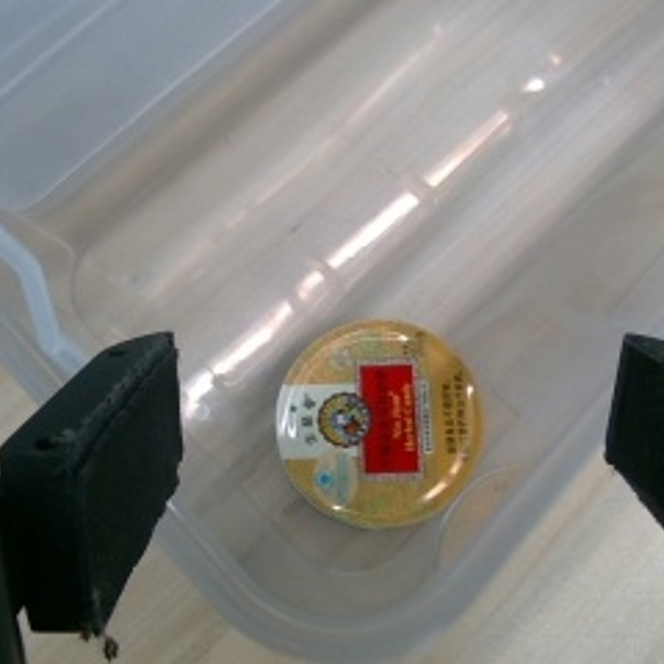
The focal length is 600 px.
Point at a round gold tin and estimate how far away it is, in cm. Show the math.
Position in the image: (377, 421)
Edges: (380, 322), (380, 527)
Size in pixels = 527 − 322 = 205 px
Real size ≈ 6.8 cm
Distance from the camera = focal length × real size / size in pixels = 600 × 6.8 / 205 = 19.9 cm
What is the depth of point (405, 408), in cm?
20.1
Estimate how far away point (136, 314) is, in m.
0.242
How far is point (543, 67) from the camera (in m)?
0.269
